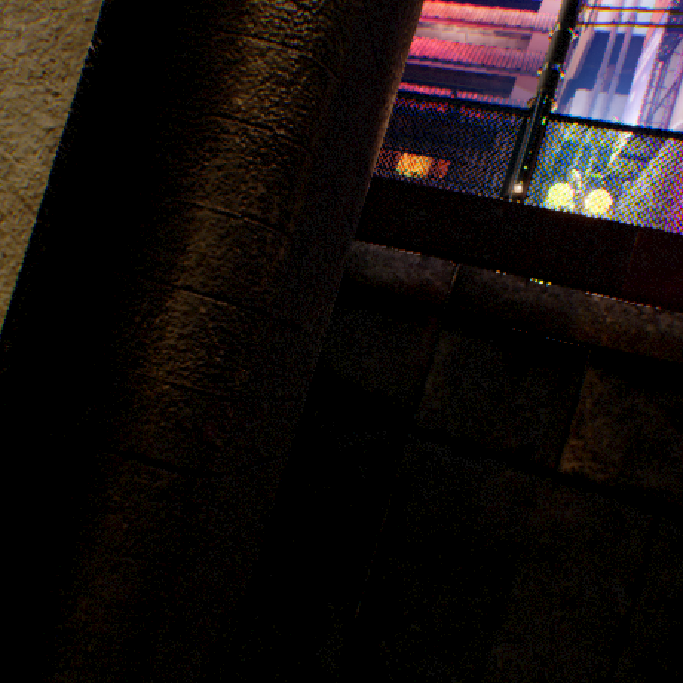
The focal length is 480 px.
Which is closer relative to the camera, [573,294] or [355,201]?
[355,201]

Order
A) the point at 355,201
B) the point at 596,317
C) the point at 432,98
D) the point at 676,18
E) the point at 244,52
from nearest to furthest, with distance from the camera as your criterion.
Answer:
the point at 244,52
the point at 355,201
the point at 596,317
the point at 432,98
the point at 676,18

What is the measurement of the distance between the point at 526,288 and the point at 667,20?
58.6ft

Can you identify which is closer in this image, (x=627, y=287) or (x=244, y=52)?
(x=244, y=52)

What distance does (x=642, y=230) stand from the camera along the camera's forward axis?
413cm

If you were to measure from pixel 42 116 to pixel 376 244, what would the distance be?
10.1 feet

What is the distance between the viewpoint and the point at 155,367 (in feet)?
6.99

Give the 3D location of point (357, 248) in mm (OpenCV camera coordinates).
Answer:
(136, -809, 4244)

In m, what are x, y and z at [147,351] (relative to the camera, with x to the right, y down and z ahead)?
(-0.88, 0.05, 2.14)

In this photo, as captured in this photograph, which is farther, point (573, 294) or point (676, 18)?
point (676, 18)

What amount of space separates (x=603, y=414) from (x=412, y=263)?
1977 millimetres

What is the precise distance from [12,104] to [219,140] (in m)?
0.82

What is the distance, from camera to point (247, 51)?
7.35 ft

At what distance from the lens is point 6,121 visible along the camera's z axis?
1982 millimetres

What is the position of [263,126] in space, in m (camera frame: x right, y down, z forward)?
(-0.35, -0.97, 2.21)

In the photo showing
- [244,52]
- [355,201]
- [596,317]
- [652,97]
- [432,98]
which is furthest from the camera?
[652,97]

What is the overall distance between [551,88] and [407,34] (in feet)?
8.32

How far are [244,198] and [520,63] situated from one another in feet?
61.0

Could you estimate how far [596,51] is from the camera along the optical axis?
2181 cm

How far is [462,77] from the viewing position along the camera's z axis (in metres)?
17.5

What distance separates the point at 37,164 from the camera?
192 centimetres

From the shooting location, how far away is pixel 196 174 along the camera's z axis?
7.25 ft

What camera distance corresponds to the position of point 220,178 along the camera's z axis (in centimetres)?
219
